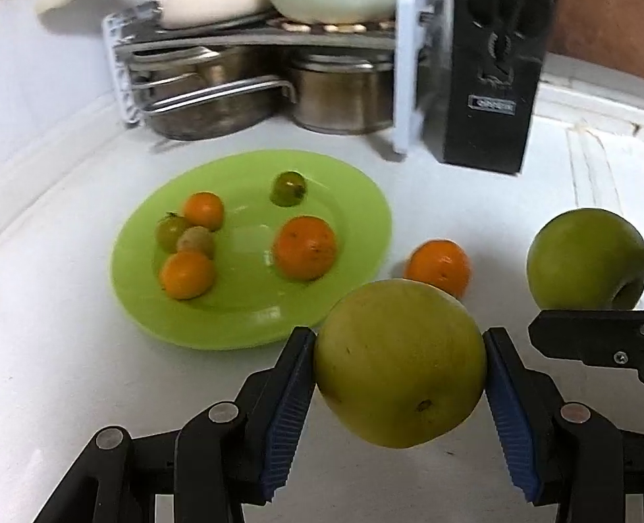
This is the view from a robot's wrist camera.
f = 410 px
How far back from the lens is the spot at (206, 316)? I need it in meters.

0.251 m

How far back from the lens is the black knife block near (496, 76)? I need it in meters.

0.309 m

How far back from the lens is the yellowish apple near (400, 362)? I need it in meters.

0.096 m

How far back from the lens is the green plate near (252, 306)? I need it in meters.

0.261 m

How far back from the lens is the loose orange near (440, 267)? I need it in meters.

0.236 m

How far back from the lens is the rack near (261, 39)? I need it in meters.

0.344 m

